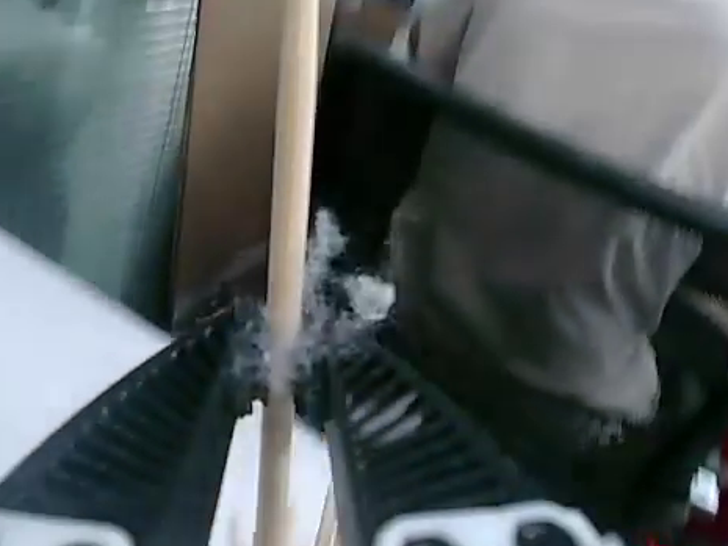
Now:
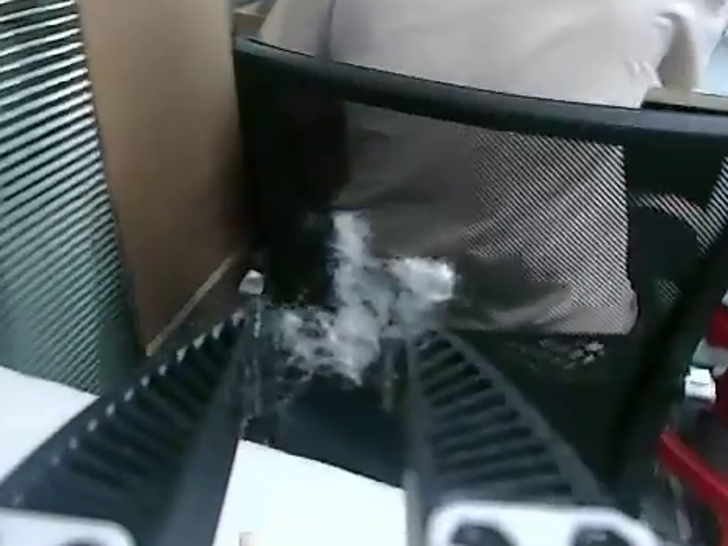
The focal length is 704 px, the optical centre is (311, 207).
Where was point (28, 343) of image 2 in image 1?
[74, 268]
